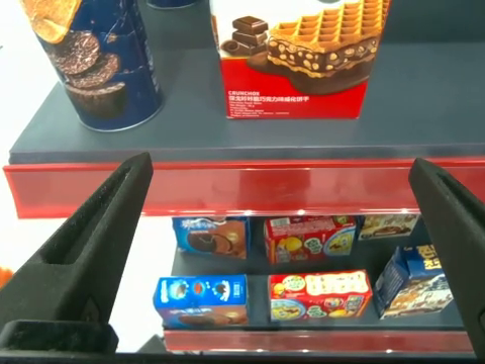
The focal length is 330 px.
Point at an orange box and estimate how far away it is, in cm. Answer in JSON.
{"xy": [309, 294], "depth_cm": 49.6}
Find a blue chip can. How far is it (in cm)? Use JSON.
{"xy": [89, 30], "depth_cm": 18.3}
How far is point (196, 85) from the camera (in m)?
0.26
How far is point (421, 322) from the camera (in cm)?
51.4
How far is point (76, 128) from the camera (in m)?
0.23
